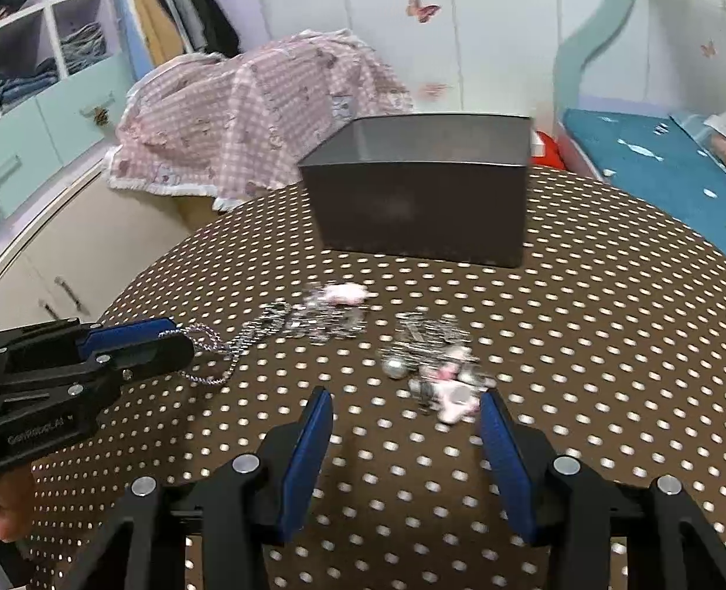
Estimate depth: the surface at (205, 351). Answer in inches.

8.5 inches.

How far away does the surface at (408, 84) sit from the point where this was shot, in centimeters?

126.4 centimeters.

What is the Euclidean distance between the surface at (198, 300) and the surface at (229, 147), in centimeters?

58.1 centimeters.

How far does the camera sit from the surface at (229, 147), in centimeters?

71.0 centimeters.

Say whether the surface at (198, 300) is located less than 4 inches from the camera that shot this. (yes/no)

No.

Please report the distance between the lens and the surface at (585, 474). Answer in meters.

0.062 meters.

